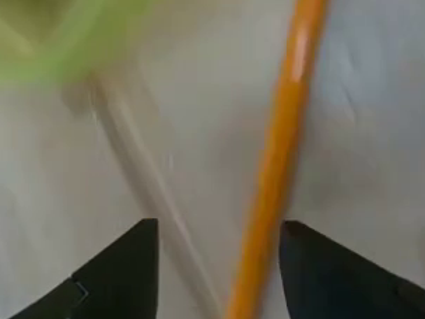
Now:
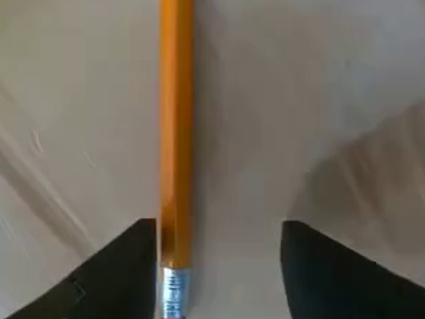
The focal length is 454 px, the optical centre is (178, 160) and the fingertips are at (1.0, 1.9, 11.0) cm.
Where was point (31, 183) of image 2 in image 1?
[155, 201]
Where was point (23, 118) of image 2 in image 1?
[163, 134]
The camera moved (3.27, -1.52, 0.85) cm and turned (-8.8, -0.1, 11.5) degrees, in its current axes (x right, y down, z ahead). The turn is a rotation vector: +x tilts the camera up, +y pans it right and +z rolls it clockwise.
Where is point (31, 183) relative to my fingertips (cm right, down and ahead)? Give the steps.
Match in image 1: (155, 201)
Lens distortion: small
Corrected for the turn = (155, 201) rotated by (8.8, 0.1, -11.5) degrees = (157, 135)
Parallax in x = 157 - 31 = 126 px
Pixels from centre = 157 - 178 = -21 px
Depth = (focal length * move right - pixels from centre * move ahead) / parallax = (454 * 3.27 - (-21) * 0.85) / 126 = (1484.58 - (-17.85)) / 126 = 1502.43 / 126 = 11.9 cm
Right of the camera = (x - centre x) * depth / focal length = (31 - 178) * 11.9 / 454 = -3.9 cm
Down from the camera = (y - centre y) * depth / focal length = (183 - 160) * 11.9 / 454 = 0.6 cm
From the fingertips = (right, down, depth) - fingertips = (-3.9, 0.6, 11.9) - (1.0, 1.9, 11.0) = (-4.9, -1.3, 0.9) cm
Between the fingers? maybe
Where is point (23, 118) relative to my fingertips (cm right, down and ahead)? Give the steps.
Match in image 1: (163, 134)
Lens distortion: small
Corrected for the turn = (163, 134) rotated by (8.8, 0.1, -11.5) degrees = (151, 67)
Parallax in x = 151 - 23 = 128 px
Pixels from centre = 151 - 178 = -27 px
Depth = (focal length * move right - pixels from centre * move ahead) / parallax = (454 * 3.27 - (-27) * 0.85) / 128 = (1484.58 - (-22.95)) / 128 = 1507.53 / 128 = 11.8 cm
Right of the camera = (x - centre x) * depth / focal length = (23 - 178) * 11.8 / 454 = -4.0 cm
Down from the camera = (y - centre y) * depth / focal length = (118 - 160) * 11.8 / 454 = -1.1 cm
From the fingertips = (right, down, depth) - fingertips = (-4.0, -1.1, 11.8) - (1.0, 1.9, 11.0) = (-5.0, -3.0, 0.8) cm
Between the fingers? no
